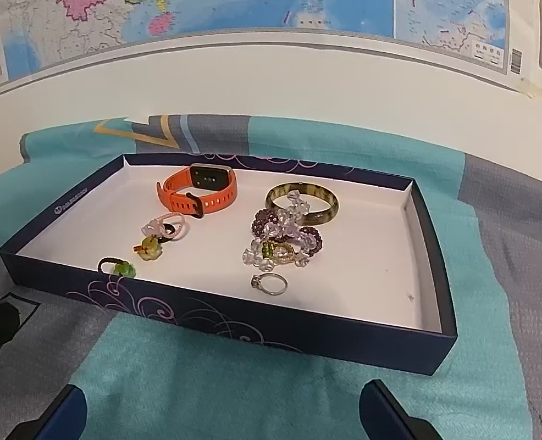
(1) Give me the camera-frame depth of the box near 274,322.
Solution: 156 mm
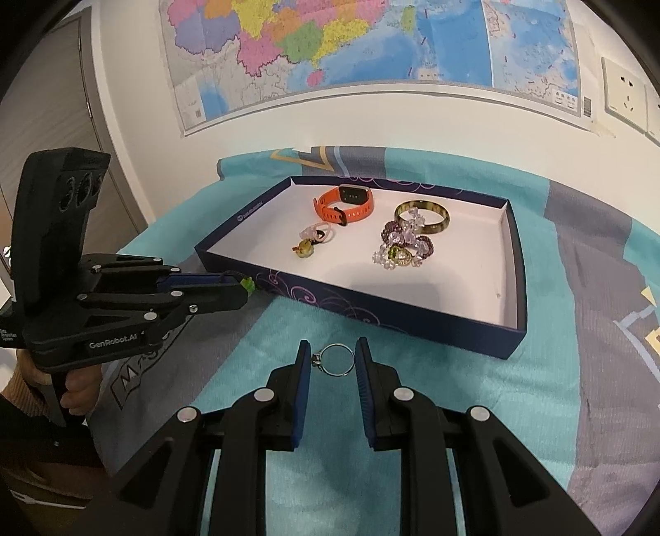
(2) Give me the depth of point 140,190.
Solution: 1022 mm
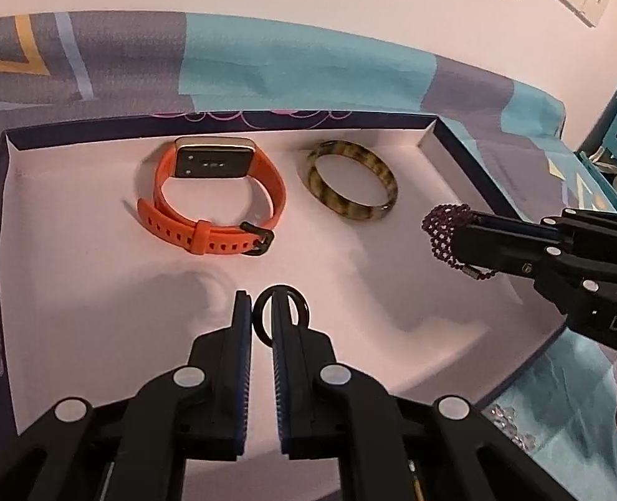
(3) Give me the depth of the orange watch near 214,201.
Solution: 193 mm
